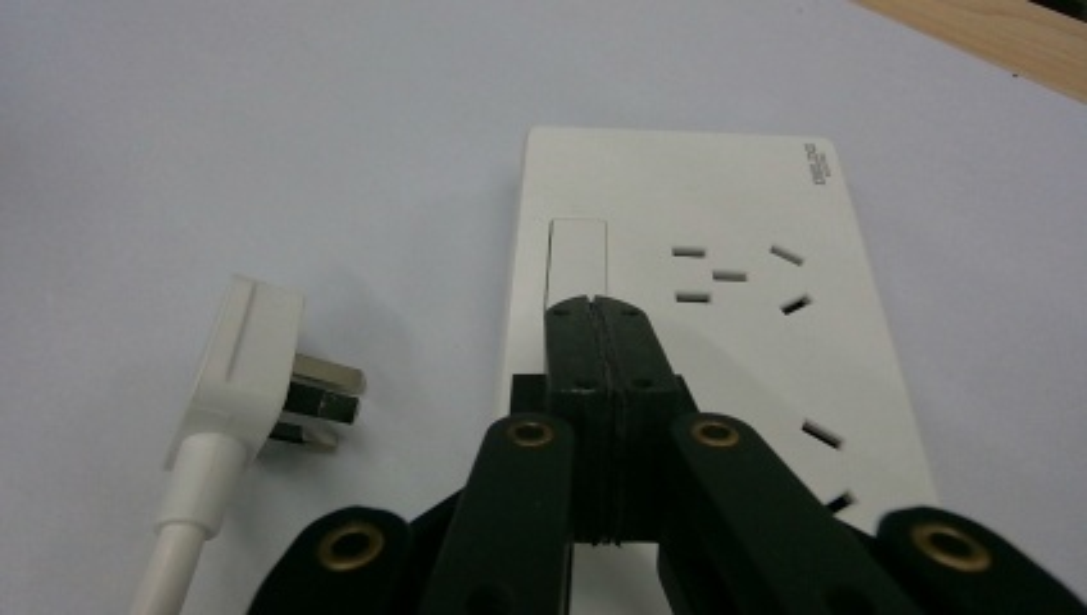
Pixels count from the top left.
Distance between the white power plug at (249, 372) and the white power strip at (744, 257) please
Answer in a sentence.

The vector from the white power plug at (249, 372) to the white power strip at (744, 257) has a length of 4.3 in.

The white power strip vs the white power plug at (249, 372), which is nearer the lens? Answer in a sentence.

Comparing the white power strip and the white power plug at (249, 372), the smaller distance from the camera belongs to the white power plug.

